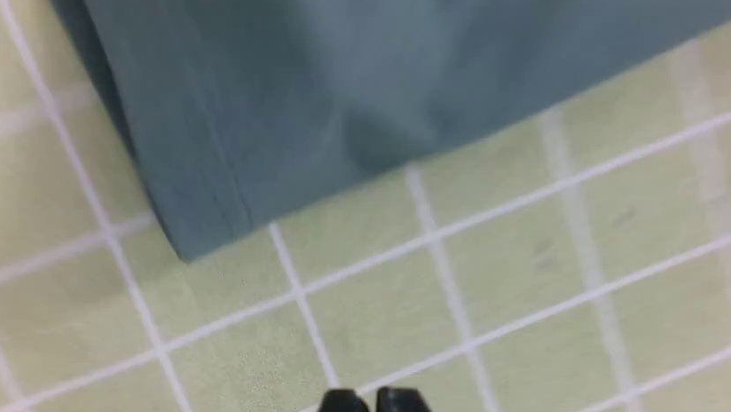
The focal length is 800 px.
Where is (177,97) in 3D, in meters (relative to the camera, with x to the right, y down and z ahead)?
(-0.053, -0.031, 0.229)

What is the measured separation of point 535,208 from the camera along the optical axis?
0.252 m

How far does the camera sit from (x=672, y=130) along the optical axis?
25.4 cm

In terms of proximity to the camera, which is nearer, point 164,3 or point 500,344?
point 164,3

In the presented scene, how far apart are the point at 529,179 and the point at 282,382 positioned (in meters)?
0.100

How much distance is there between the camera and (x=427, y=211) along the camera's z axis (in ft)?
0.811

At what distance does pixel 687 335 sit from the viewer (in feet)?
0.877

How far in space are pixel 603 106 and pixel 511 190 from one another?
3.8cm

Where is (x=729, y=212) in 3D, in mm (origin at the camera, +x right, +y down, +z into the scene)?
(118, 2, 262)

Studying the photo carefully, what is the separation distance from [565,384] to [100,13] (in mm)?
182

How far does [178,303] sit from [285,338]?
0.113 ft

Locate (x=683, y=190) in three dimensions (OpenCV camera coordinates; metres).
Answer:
(0.102, -0.005, 0.259)

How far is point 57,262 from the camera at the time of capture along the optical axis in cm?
23.4

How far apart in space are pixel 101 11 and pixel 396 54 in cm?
8.3

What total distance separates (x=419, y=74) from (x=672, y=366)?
0.131 meters

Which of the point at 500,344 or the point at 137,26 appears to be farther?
the point at 500,344

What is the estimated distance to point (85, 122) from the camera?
0.228 meters

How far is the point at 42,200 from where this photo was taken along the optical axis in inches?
9.05

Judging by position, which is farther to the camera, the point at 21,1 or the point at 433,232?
the point at 433,232

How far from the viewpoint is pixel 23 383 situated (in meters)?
0.238

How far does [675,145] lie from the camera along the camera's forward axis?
256 mm
